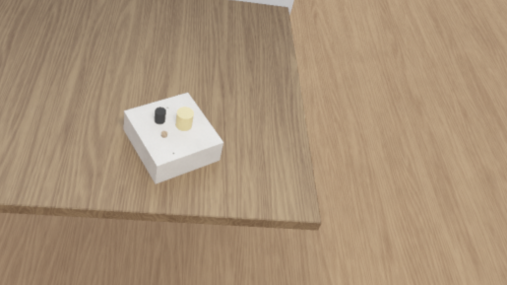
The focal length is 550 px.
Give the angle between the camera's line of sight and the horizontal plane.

roughly 47 deg

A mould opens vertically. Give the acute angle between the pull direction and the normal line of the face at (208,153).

roughly 89 deg

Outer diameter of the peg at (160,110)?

roughly 23 mm

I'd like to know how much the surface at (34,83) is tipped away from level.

roughly 0 deg

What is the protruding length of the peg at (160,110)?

roughly 29 mm

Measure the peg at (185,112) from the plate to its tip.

roughly 37 mm

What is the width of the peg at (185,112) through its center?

roughly 35 mm

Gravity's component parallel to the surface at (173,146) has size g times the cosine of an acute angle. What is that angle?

roughly 90 deg

